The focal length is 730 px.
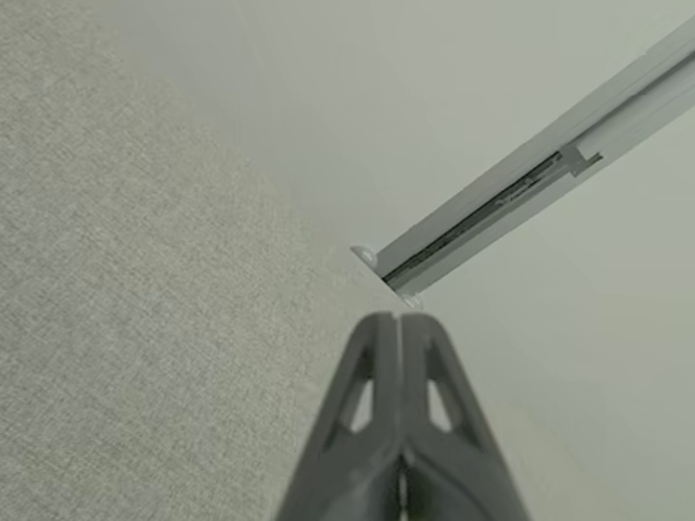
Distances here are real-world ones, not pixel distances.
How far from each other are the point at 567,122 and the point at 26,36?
0.563 m

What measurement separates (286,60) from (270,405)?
53.4cm

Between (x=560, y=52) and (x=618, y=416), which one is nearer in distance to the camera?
(x=560, y=52)

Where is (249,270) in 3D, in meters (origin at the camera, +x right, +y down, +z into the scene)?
(-0.046, 0.005, 0.356)

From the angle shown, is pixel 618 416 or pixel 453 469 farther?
pixel 618 416

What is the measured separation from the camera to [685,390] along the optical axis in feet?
2.868

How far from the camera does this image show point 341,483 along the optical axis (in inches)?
2.93

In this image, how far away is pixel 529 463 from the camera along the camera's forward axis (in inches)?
19.24

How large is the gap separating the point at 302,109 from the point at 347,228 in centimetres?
14.6

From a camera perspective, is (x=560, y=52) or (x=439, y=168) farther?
(x=439, y=168)

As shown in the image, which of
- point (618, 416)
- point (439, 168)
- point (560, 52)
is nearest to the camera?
point (560, 52)

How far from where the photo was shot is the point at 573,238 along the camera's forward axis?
808mm

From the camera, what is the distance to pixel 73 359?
0.241m

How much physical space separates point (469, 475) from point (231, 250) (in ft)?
0.960

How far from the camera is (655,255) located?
2.626 ft

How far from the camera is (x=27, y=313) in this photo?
239 mm

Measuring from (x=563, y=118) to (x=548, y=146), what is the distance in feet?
0.112

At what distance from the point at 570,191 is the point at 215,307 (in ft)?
1.855

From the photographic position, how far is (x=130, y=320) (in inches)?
10.69

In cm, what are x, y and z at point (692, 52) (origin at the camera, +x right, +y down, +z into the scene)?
(34.6, -20.9, 70.5)

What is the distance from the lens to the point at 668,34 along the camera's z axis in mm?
700

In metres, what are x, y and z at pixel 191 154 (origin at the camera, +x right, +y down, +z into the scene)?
(-0.081, -0.056, 0.395)

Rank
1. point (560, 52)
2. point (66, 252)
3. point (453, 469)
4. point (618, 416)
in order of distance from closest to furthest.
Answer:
point (453, 469) → point (66, 252) → point (560, 52) → point (618, 416)
